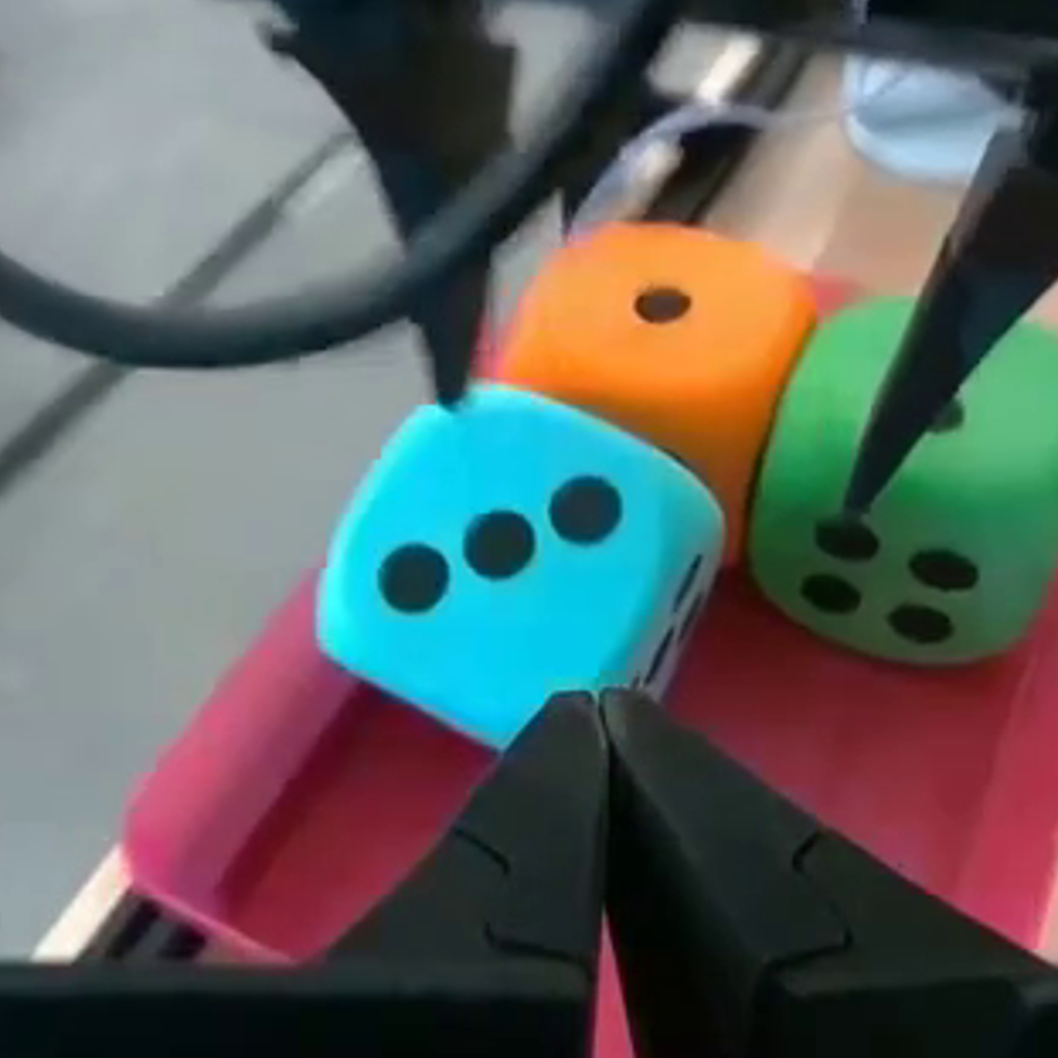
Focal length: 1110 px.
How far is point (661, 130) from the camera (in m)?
0.47
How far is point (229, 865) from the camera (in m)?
0.29
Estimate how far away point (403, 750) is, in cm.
32.4
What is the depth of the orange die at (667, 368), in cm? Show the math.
True span ~ 8.3 cm
Edge pixels: (520, 300), (773, 417)
Span in pixels = sqrt((773 - 520)**2 + (417 - 300)**2) = 279 px
Depth = focal length * true span / span in pixels = 1110 * 8.3 / 279 = 33.0 cm
